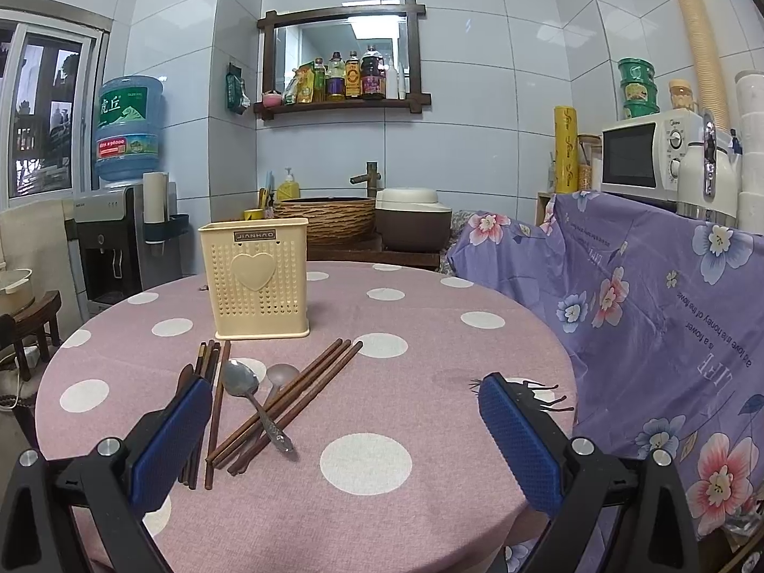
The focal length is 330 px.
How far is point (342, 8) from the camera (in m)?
1.117
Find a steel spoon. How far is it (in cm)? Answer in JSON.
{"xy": [240, 380], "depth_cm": 32.4}
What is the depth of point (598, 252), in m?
0.756
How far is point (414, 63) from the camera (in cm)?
116.9
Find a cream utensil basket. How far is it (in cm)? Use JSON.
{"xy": [255, 261], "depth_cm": 41.0}
